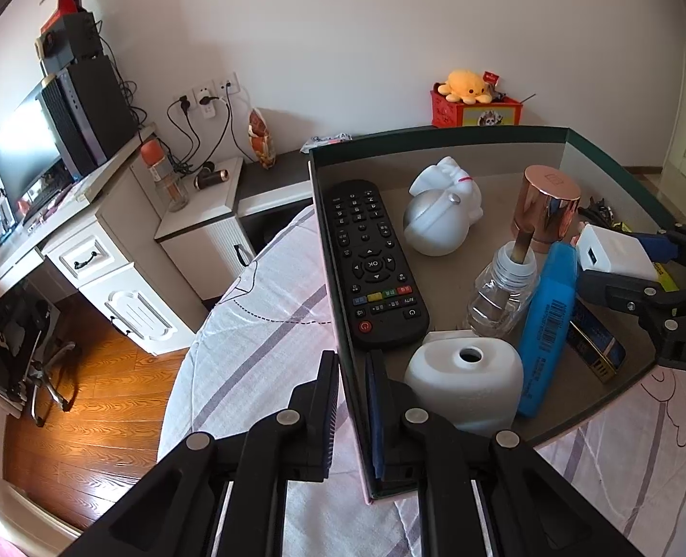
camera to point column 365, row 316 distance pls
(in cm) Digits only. 16.4
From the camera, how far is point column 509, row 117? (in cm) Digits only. 90.8
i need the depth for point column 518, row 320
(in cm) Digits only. 14.8
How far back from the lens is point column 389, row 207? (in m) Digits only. 0.240
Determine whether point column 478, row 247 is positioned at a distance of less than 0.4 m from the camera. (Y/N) Y
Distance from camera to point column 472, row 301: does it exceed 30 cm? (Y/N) N
